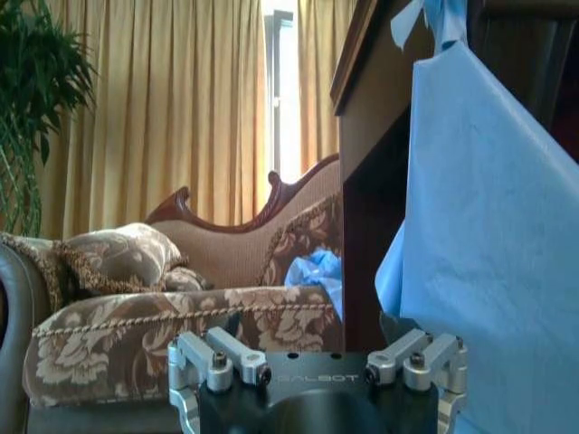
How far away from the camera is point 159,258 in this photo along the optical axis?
127.2 cm

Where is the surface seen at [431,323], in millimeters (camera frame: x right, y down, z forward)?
(98, 53, 206)

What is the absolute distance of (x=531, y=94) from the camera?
206 millimetres

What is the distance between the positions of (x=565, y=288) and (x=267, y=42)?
2.783m

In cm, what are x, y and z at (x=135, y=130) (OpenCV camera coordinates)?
(-132.4, -58.1, 245.8)

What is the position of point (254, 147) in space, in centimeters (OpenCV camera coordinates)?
(-31.6, -46.6, 243.8)

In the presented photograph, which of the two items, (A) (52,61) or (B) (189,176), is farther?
(B) (189,176)

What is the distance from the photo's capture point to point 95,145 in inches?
95.58

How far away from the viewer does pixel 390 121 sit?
35.0cm

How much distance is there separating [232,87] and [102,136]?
111.8 cm

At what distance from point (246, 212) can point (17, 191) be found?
60.68 inches

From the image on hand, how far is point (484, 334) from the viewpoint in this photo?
0.576 ft

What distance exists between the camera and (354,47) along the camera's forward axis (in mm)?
472

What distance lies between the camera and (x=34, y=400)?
31.25 inches

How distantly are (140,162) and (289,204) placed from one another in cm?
140.1

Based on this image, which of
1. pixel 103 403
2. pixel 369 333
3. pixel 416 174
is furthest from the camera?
pixel 103 403

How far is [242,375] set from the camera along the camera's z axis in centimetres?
13.1

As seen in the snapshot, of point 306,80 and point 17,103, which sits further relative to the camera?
point 306,80

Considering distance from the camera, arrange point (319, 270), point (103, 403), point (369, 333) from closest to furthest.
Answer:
point (369, 333) → point (103, 403) → point (319, 270)

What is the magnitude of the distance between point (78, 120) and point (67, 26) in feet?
2.073

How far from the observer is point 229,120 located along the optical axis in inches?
97.79

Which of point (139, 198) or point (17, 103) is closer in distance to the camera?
point (17, 103)

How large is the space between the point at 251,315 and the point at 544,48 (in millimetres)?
781
